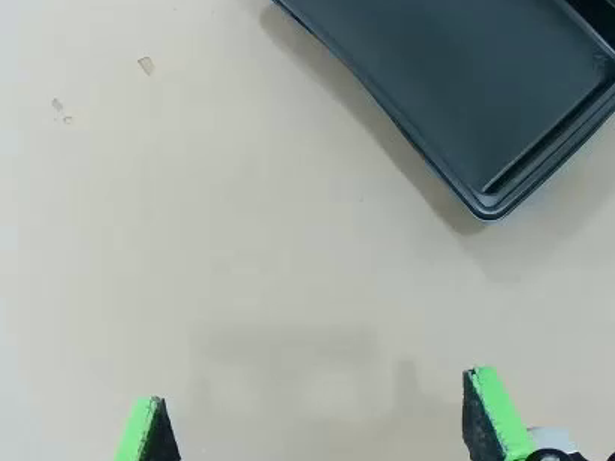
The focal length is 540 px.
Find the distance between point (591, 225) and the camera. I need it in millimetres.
The camera is 241 millimetres from point (591, 225).

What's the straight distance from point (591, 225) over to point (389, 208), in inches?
About 4.0 inches.

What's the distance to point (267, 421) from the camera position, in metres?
I'd say 0.247 metres.

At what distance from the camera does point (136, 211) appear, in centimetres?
It's 27.1 centimetres away.

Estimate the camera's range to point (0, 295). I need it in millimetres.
Depth: 275 millimetres.

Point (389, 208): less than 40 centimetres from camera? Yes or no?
yes

